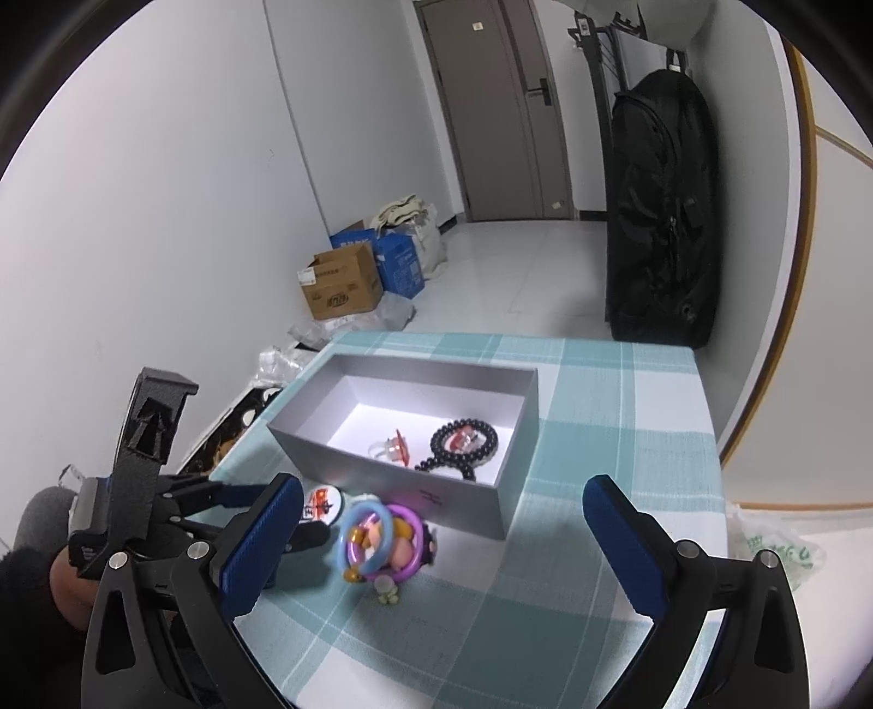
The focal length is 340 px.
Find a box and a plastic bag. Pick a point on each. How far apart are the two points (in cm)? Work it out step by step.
Box: pixel (341, 284), depth ≈ 113.6 cm
Plastic bag: pixel (395, 311), depth ≈ 125.0 cm
Gap in the image plane ≈ 20.4 cm
Depth gap = 125.0 − 113.6 = 11.4 cm
Total distance = √(gap in the image plane² + depth gap²) = √(20.4² + 11.4²) = 23.4 cm
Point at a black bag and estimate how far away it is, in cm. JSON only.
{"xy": [665, 225], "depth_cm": 31.5}
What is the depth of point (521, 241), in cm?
187.6
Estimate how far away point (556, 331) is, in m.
1.097
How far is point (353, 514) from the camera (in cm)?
19.9
